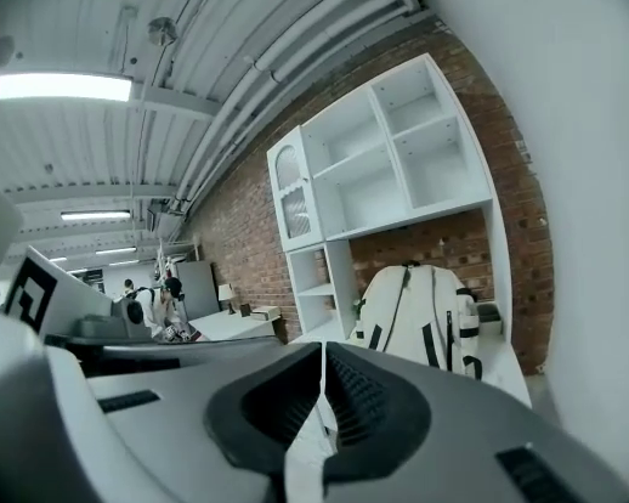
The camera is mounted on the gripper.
<question>Of the backpack at <420, 311> and pixel <355, 219>, which lies nearer to the camera?</question>
<answer>the backpack at <420, 311></answer>
<question>How far is pixel <389, 214> from where the picture was taken?</question>
<answer>88 cm</answer>
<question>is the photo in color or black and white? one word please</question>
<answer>color</answer>
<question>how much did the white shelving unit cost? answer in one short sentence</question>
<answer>i can't tell its price from the photo.</answer>
<question>What's the distance from my viewpoint to pixel <253, 164>?</question>
<answer>174 cm</answer>
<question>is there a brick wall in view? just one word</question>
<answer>yes</answer>
